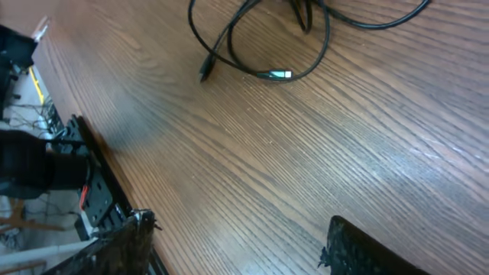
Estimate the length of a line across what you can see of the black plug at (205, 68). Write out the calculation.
Real span ≈ 4.2 cm
Edges: (200, 81), (212, 55)
Apparent span = √((212 - 200)² + (81 - 55)²) = 29 px
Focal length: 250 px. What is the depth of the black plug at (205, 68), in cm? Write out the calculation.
Distance = focal length × real span / apparent span = 250 × 4.2 / 29 = 36.2 cm
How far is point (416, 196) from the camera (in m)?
0.221
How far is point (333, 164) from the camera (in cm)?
26.1
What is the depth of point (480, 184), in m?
0.202
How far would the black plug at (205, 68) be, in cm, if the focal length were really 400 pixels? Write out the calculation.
Distance = focal length × real span / apparent span = 400 × 4.2 / 29 = 57.9 cm
